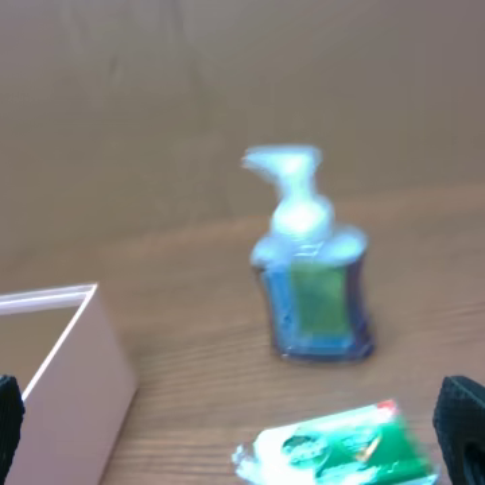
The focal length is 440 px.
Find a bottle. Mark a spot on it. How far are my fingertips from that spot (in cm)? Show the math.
Where the fingertips would meet: at (221, 401), depth ≈ 9.5 cm
Bottle: at (309, 253), depth ≈ 30.3 cm
Ahead = object depth − fingertip depth = 30.3 − 9.5 = 20.8 cm
Right of the fingertips ≈ 6.0 cm
Down from the fingertips ≈ -2.6 cm
Total distance = √(ahead² + right² + down²) = √(20.8² + 6.0² + (-2.6)²) = 21.8 cm
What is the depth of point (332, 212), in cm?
58.7
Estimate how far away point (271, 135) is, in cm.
57.5
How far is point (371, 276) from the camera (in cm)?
43.4
